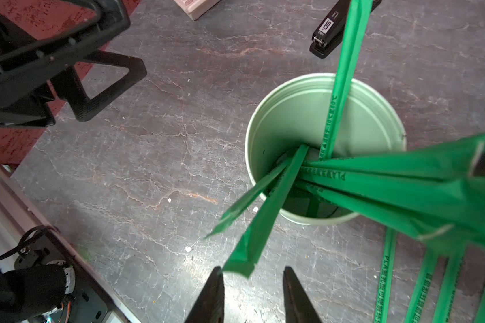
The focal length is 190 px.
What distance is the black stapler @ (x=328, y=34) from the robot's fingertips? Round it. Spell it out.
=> thirty-three centimetres
